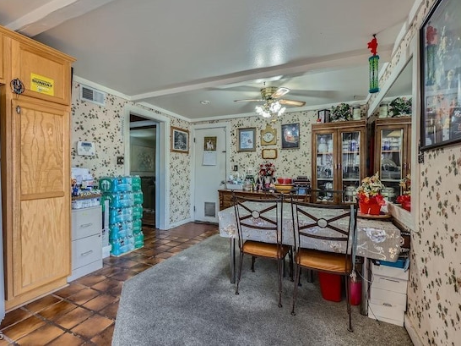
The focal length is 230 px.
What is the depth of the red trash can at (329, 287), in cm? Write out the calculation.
Edges: (329, 273), (330, 301)
Actual size ≈ 25.9 cm
Size in pixels = √((330 - 329)² + (301 - 273)²) = 28 px
Depth = focal length × actual size / size in pixels = 230 × 25.9 / 28 = 212.8 cm
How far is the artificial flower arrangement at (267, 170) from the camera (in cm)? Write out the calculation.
Edges: (259, 169), (275, 169)
Actual size ≈ 32.1 cm
Size in pixels = 275 - 259 = 16 px
Depth = focal length × actual size / size in pixels = 230 × 32.1 / 16 = 461.4 cm
